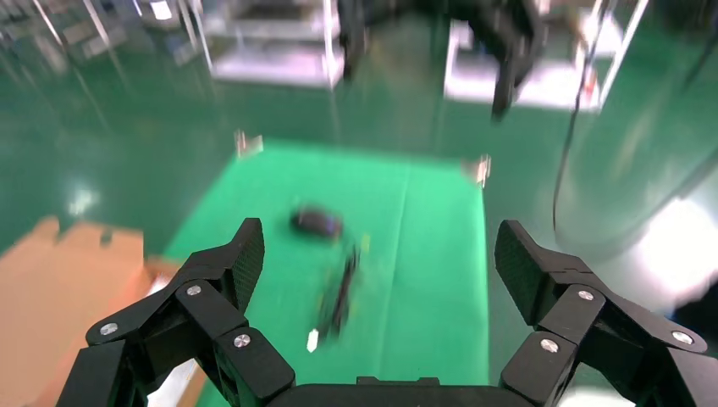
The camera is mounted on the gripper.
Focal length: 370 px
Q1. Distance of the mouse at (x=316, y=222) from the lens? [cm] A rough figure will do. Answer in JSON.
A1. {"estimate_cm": 60}

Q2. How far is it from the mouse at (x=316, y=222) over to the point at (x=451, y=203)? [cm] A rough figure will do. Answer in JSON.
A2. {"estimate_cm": 24}

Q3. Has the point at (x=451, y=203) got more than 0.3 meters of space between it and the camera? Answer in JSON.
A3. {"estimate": true}

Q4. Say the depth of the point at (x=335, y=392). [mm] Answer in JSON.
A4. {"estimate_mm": 71}

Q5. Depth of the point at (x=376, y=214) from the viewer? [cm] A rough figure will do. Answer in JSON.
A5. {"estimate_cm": 64}

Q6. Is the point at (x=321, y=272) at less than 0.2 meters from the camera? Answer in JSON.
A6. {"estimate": false}

